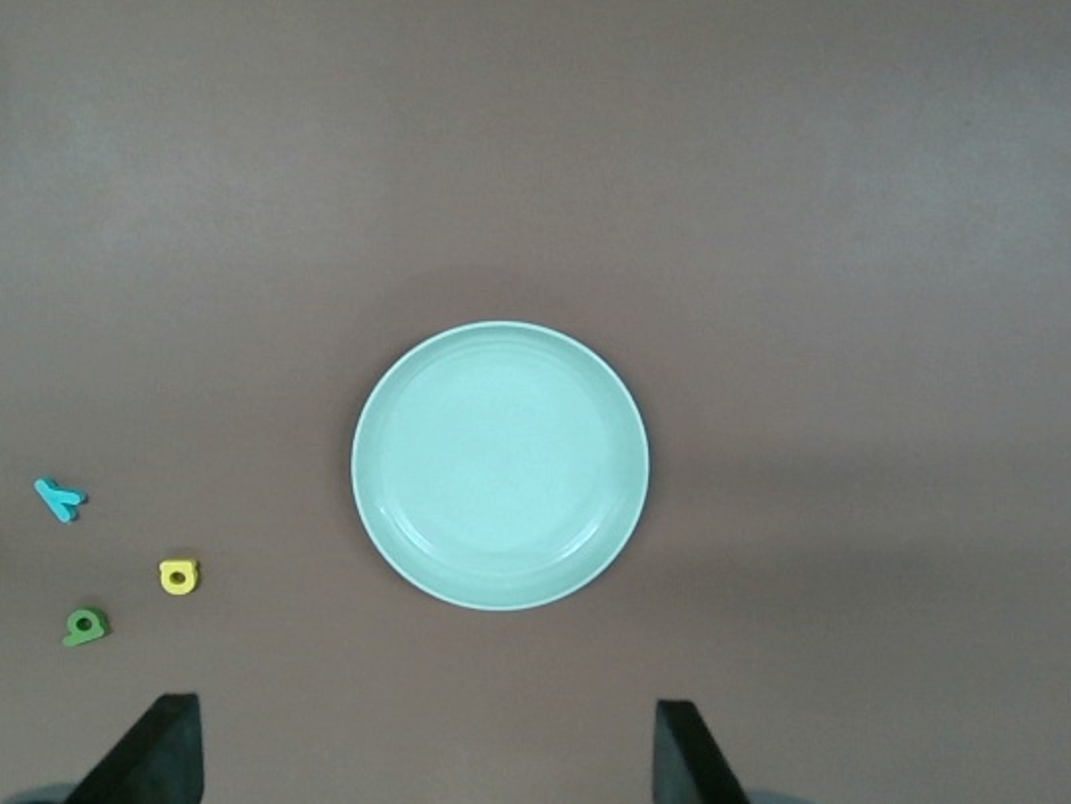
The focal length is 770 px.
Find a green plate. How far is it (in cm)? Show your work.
Position in the image: (499, 467)
Edges: (352, 466), (649, 466)
Size in the image = 649 - 352 = 297 px
Physical size ≈ 19.8 cm
Depth = focal length * physical size / size in the image = 770 * 19.8 / 297 = 51.3 cm
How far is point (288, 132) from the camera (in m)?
0.501
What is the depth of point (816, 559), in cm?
55.1
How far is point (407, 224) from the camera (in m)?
0.511
